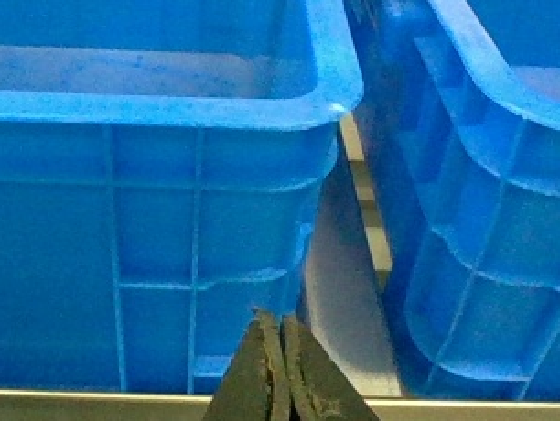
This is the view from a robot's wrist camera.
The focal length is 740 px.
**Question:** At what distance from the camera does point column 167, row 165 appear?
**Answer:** about 23.2 cm

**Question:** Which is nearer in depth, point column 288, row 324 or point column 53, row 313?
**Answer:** point column 288, row 324

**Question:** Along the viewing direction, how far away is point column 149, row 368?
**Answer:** about 30.5 cm

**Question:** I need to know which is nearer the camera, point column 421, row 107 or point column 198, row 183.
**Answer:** point column 198, row 183

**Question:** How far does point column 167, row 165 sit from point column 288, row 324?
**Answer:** about 14.5 cm

